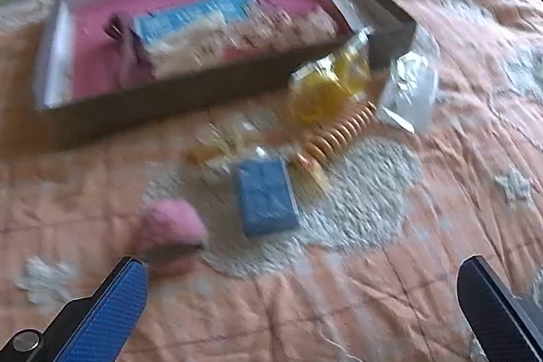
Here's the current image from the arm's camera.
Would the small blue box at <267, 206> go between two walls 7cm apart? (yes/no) yes
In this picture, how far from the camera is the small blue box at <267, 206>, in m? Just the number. 0.208
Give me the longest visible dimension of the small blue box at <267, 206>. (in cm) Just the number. 4.4
